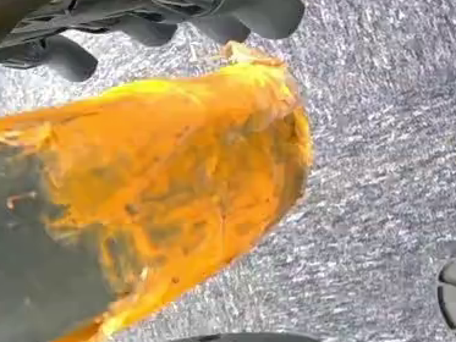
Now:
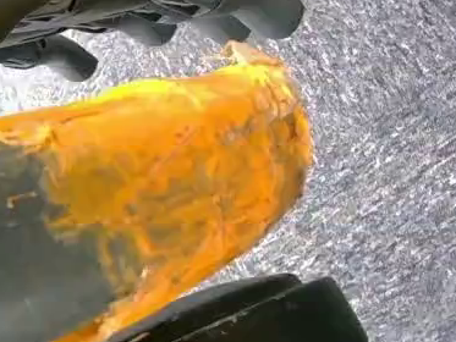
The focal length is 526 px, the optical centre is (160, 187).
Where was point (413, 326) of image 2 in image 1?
[381, 300]
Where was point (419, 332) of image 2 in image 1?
[385, 307]
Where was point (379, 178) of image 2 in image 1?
[388, 153]
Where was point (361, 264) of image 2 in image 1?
[347, 231]
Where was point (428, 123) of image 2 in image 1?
[455, 110]
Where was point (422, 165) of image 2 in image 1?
[436, 151]
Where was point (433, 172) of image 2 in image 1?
[445, 161]
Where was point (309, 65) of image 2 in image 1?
[349, 17]
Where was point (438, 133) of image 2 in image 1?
out of view
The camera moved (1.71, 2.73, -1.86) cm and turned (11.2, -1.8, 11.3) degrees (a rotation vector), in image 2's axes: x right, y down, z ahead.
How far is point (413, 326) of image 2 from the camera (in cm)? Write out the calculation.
Same point in image 1: (381, 300)
Lens distortion: small
Without the rotation = (381, 300) rotated by (-11.2, 1.8, -11.3) degrees = (444, 364)
Disparity in y = 364 - 326 = 38 px
Pixels from centre = 364 - 187 = 177 px
Depth = (focal length * move down - pixels from centre * move ahead) / disparity = (526 * 2.73 - 177 * (-1.86)) / 38 = (1435.98 - (-329.22)) / 38 = 1765.2 / 38 = 46.5 cm
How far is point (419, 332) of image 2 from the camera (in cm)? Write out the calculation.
Same point in image 1: (385, 307)
Lens distortion: small
Without the rotation = (385, 307) rotated by (-11.2, 1.8, -11.3) degrees = (450, 370)
Disparity in y = 370 - 332 = 38 px
Pixels from centre = 370 - 187 = 183 px
Depth = (focal length * move down - pixels from centre * move ahead) / disparity = (526 * 2.73 - 183 * (-1.86)) / 38 = (1435.98 - (-340.38)) / 38 = 1776.36 / 38 = 46.7 cm
